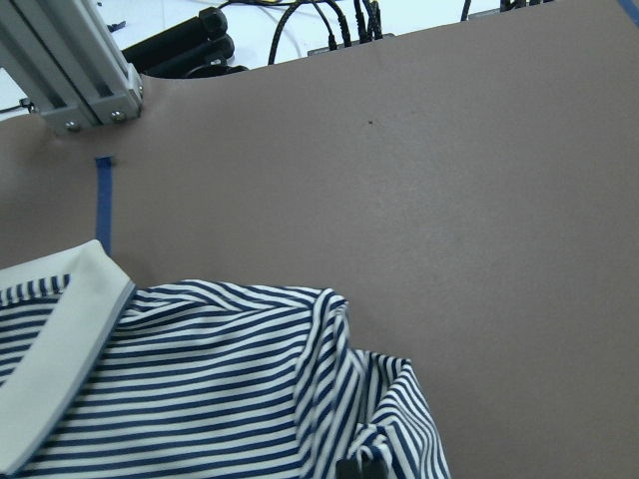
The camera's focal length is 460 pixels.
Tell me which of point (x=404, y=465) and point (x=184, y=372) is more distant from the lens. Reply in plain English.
Of the pair point (x=404, y=465) and point (x=184, y=372), the one farther out is point (x=184, y=372).
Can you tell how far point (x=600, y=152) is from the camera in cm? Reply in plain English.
In camera coordinates, point (x=600, y=152) has a depth of 28.9 centimeters.
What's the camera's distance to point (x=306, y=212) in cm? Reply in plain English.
The camera's distance to point (x=306, y=212) comes out to 28.8 centimeters.
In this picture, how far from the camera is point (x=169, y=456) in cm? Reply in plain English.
The range from the camera to point (x=169, y=456) is 22.5 centimeters.
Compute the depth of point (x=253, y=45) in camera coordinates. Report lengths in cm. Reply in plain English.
Point (x=253, y=45) has a depth from the camera of 52.4 centimeters.
